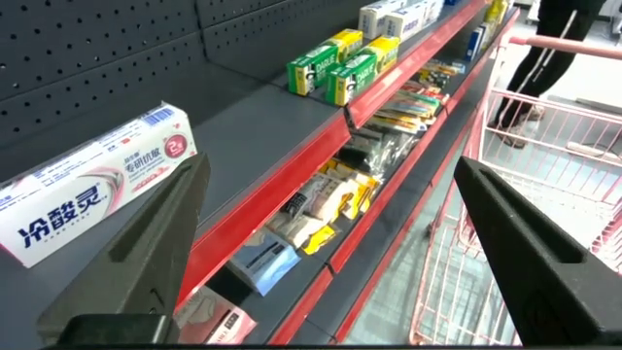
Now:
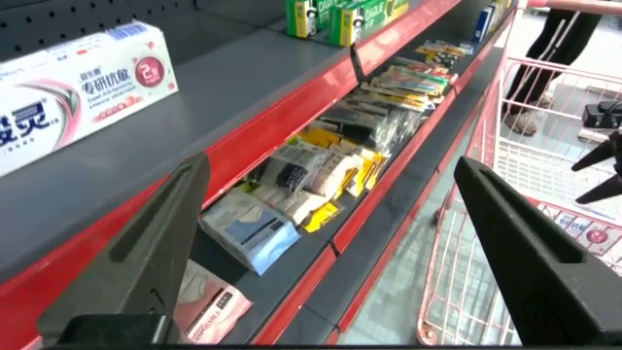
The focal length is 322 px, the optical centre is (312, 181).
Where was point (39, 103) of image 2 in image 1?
[94, 186]
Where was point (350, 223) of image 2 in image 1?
[346, 244]
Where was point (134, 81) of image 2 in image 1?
[164, 155]
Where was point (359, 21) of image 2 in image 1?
[351, 85]
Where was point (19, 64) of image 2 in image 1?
[80, 157]
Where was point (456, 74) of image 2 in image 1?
[447, 94]
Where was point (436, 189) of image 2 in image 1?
[430, 201]
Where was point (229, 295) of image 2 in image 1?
[236, 315]
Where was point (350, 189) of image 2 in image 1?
[346, 212]
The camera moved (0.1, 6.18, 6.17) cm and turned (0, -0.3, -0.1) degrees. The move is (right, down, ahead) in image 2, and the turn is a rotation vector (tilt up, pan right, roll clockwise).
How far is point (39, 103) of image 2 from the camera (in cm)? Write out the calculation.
Same point in image 1: (94, 186)
Lens distortion: small
Without the rotation = (94, 186) rotated by (0, 0.3, 0.1) degrees = (96, 186)
Disparity in y = 186 - 103 = 83 px
Pixels from centre = 186 - 181 = 5 px
Depth = (focal length × move down - pixels from centre × move ahead) / disparity = (322 × 6.18 - 5 × 6.17) / 83 = (1989.96 - 30.85) / 83 = 1959.11 / 83 = 23.6 cm
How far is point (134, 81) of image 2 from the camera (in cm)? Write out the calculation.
Same point in image 1: (164, 155)
Lens distortion: small
Without the rotation = (164, 155) rotated by (0, 0.3, 0.1) degrees = (166, 155)
Disparity in y = 155 - 81 = 74 px
Pixels from centre = 155 - 181 = -26 px
Depth = (focal length × move down - pixels from centre × move ahead) / disparity = (322 × 6.18 - (-26) × 6.17) / 74 = (1989.96 - (-160.42)) / 74 = 2150.38 / 74 = 29.1 cm
